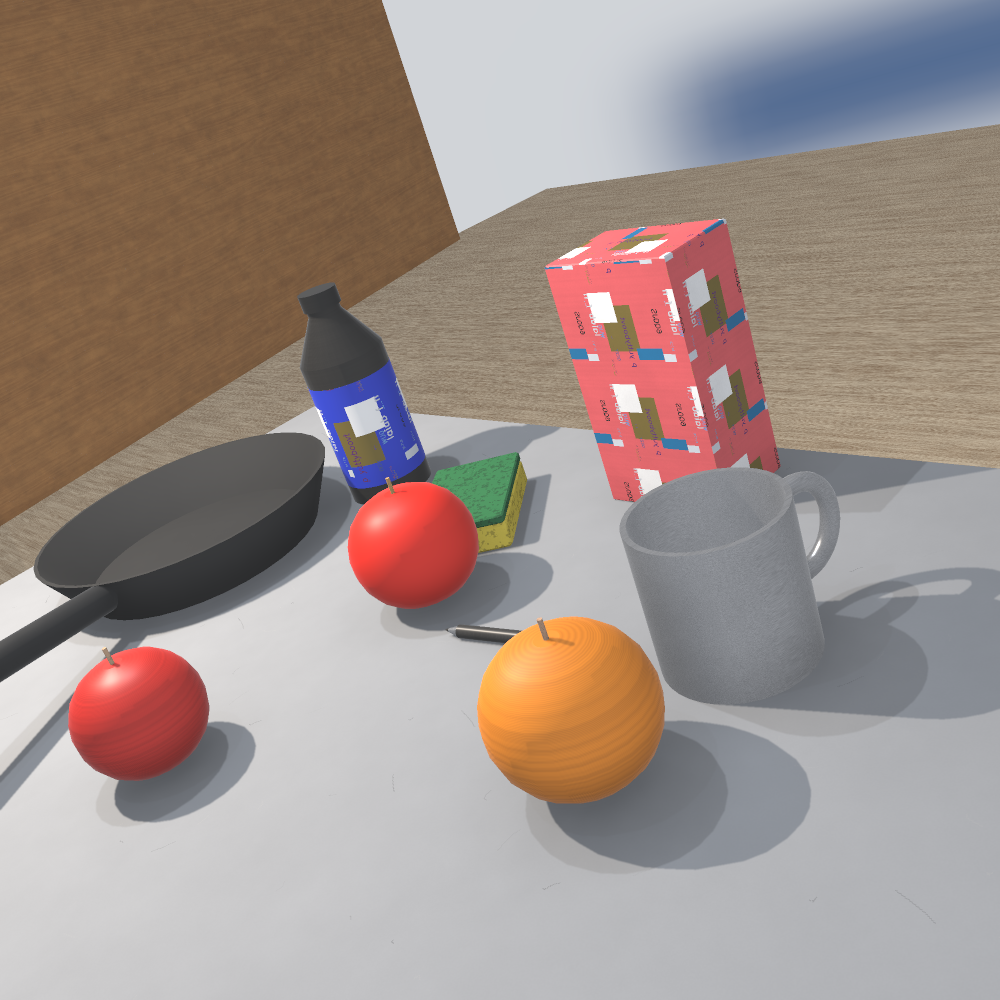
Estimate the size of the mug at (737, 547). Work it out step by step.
Real span ≈ 11.1 cm
Edges: (714, 469), (781, 691)
Span in pixels = sqrt((781 - 714)^2 + (691 - 469)^2) = 232 px
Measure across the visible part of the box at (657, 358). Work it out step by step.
Real span ≈ 10.9 cm
Edges: (577, 376), (751, 338)
Span in pixels = sqrt((751 - 577)^2 + (376 - 338)^2) = 178 px
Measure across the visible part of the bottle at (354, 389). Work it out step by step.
Real span ≈ 6.4 cm
Edges: (315, 405), (394, 374)
Span in pixels = sqrt((394 - 315)^2 + (405 - 374)^2) = 85 px
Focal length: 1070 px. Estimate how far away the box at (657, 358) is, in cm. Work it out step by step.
Depth = focal length * real span / span in pixels = 1070 * 10.9 / 178 = 65.5 cm
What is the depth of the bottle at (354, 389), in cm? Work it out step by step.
Depth = focal length * real span / span in pixels = 1070 * 6.4 / 85 = 80.6 cm
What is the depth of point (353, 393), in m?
0.80
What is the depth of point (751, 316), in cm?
345.1
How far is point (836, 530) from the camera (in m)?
0.53
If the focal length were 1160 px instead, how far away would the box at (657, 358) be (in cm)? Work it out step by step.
Depth = focal length * real span / span in pixels = 1160 * 10.9 / 178 = 71.0 cm
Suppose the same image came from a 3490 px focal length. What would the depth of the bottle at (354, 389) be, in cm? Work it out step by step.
Depth = focal length * real span / span in pixels = 3490 * 6.4 / 85 = 262.8 cm
